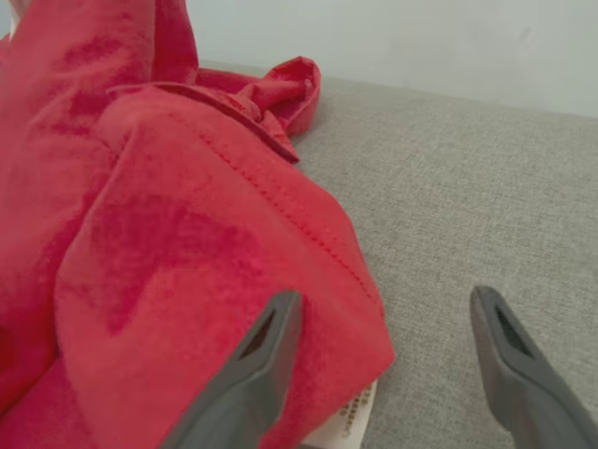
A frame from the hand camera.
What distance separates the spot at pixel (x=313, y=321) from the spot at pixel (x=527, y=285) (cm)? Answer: 8.9 centimetres
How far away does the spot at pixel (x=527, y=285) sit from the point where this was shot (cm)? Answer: 14.9 centimetres
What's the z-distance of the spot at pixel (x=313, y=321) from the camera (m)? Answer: 0.117 metres
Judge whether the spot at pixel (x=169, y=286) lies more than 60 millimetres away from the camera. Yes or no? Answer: Yes
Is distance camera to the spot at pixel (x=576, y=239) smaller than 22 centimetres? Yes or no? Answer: Yes
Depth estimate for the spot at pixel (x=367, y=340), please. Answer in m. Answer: 0.117 metres
